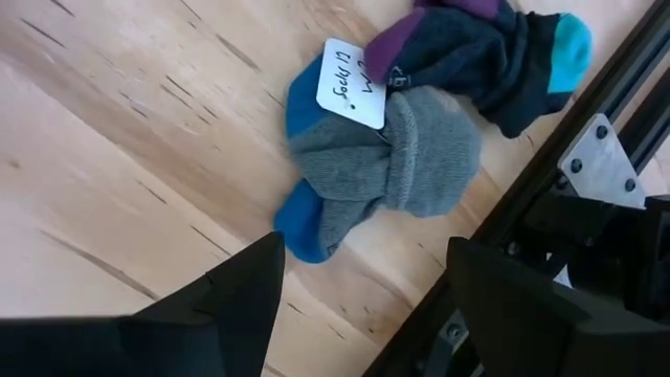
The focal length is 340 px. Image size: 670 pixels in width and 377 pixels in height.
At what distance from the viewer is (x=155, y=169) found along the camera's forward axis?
0.520 ft

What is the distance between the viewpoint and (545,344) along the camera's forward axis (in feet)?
0.212

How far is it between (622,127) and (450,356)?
205mm

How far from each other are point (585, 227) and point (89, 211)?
0.794ft

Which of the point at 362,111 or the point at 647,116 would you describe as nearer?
the point at 362,111

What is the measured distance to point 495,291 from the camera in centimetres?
8.0

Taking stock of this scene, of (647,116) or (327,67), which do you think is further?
(647,116)

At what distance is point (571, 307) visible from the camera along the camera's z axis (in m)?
0.063

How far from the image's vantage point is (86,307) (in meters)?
0.157

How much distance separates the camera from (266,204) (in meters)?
0.179

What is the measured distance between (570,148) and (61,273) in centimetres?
28.9

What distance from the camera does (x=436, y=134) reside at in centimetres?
15.8

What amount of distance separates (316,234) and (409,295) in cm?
8.7

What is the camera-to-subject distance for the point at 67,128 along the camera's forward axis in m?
0.144

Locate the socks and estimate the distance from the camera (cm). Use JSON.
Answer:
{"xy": [508, 79], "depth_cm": 18.2}

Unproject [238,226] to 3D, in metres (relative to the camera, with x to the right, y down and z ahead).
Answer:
(-0.051, 0.019, 0.175)

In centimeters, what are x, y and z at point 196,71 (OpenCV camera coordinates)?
(-6.6, -5.6, 15.8)
